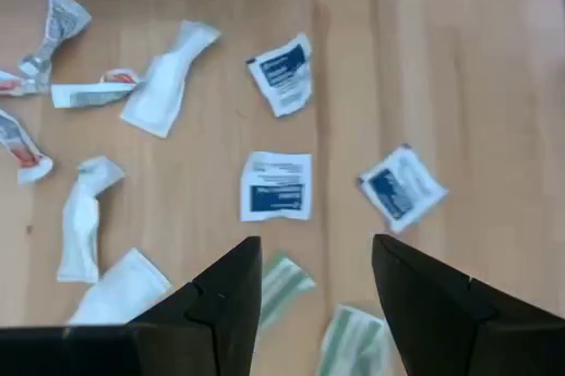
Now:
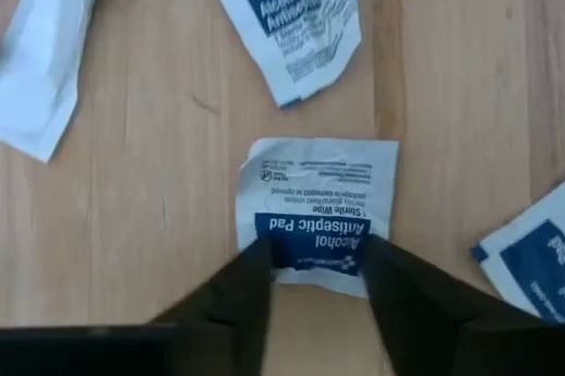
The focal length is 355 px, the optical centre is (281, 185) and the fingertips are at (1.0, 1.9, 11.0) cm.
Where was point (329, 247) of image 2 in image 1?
[286, 198]
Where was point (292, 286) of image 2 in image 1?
[270, 218]
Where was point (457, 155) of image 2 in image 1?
[351, 143]
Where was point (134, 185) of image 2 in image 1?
[206, 152]
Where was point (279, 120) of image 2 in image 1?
[275, 123]
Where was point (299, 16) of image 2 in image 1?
[285, 79]
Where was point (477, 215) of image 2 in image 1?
[359, 166]
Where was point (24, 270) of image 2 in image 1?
[148, 193]
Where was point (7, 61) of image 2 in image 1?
[144, 89]
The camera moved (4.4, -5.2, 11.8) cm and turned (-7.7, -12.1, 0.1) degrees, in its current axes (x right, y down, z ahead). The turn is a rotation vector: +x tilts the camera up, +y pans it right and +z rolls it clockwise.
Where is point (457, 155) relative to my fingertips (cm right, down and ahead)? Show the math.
Same point in image 1: (351, 143)
Lens distortion: small
Without the rotation = (351, 143) rotated by (7.7, 12.1, -0.1) degrees = (437, 88)
Shift in y = 88 - 155 = -67 px
Pixels from centre = 88 - 185 = -97 px
Depth = (focal length * move down - pixels from centre * move ahead) / shift = (355 * (-5.2) - (-97) * 11.8) / (-67) = (-1846 - (-1144.6)) / (-67) = -701.4 / (-67) = 10.5 cm
Right of the camera = (x - centre x) * depth / focal length = (457 - 281) * 10.5 / 355 = 5.2 cm
Down from the camera = (y - centre y) * depth / focal length = (155 - 185) * 10.5 / 355 = -0.9 cm
Offset = (right, down, depth) - fingertips = (5.2, -0.9, 10.5) - (1.0, 1.9, 11.0) = (4.2, -2.8, -0.5) cm
Is that point where the fingertips would close? no
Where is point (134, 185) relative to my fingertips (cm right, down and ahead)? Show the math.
Same point in image 1: (206, 152)
Lens distortion: small
Without the rotation = (206, 152) rotated by (7.7, 12.1, -0.1) degrees = (281, 104)
Shift in x = 281 - 134 = 147 px
Pixels from centre = 281 - 281 = 0 px
Depth = (focal length * move right - pixels from centre * move ahead) / shift = (355 * 4.4 - 0 * 11.8) / 147 = (1562 - 0) / 147 = 1562 / 147 = 10.6 cm
Right of the camera = (x - centre x) * depth / focal length = (134 - 281) * 10.6 / 355 = -4.4 cm
Down from the camera = (y - centre y) * depth / focal length = (185 - 185) * 10.6 / 355 = 0.0 cm
Offset = (right, down, depth) - fingertips = (-4.4, 0.0, 10.6) - (1.0, 1.9, 11.0) = (-5.4, -1.9, -0.4) cm
Is that point where the fingertips would close? no
